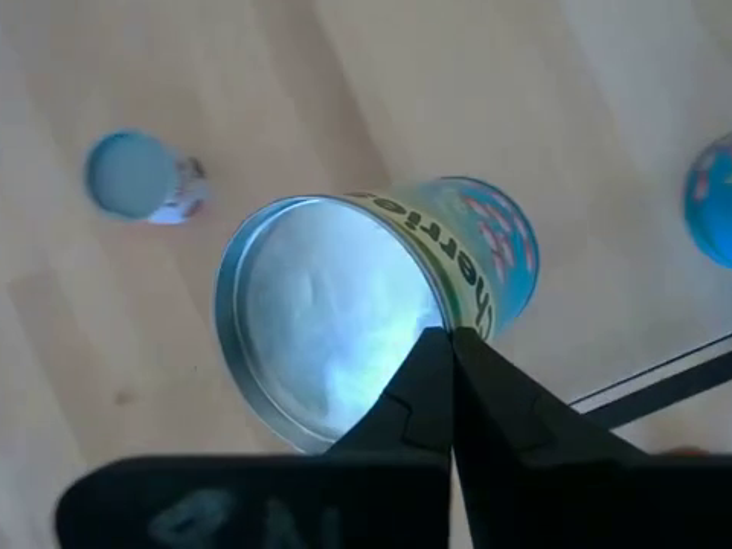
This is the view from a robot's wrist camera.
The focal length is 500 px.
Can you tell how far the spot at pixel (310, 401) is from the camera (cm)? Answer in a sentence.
The spot at pixel (310, 401) appears at a camera distance of 13.4 centimeters.
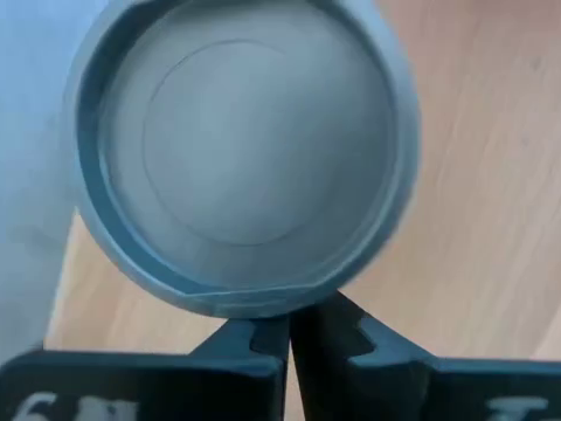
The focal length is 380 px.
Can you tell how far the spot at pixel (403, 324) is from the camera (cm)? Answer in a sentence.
The spot at pixel (403, 324) appears at a camera distance of 30.5 centimeters.
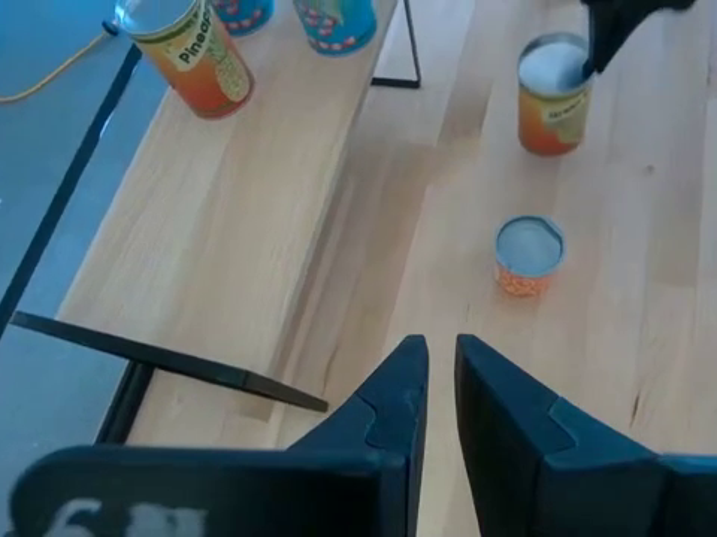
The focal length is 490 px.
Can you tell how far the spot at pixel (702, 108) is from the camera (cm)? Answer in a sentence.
The spot at pixel (702, 108) appears at a camera distance of 50.6 centimeters.
